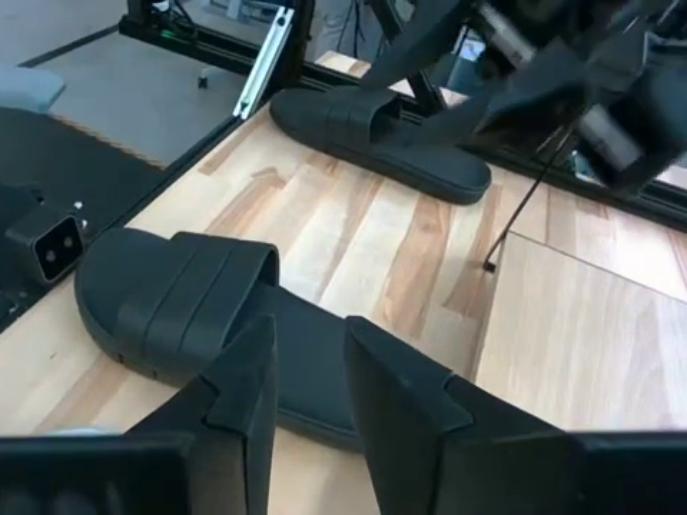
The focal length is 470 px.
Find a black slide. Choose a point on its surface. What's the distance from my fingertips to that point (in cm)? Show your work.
Where the fingertips would meet: pixel (321, 333), depth ~ 10.9 cm
Black slide: pixel (344, 120), depth ~ 53.0 cm
Forward = object depth - fingertip depth = 53.0 - 10.9 = 42.1 cm
Right of the fingertips ~ 6.6 cm
Down from the fingertips ~ -17.0 cm
Distance = sqrt(forward**2 + right**2 + down**2) = sqrt(42.1**2 + 6.6**2 + (-17.0)**2) = 45.9 cm
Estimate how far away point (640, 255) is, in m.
0.509
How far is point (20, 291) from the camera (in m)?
0.345
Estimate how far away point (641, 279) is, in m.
0.479
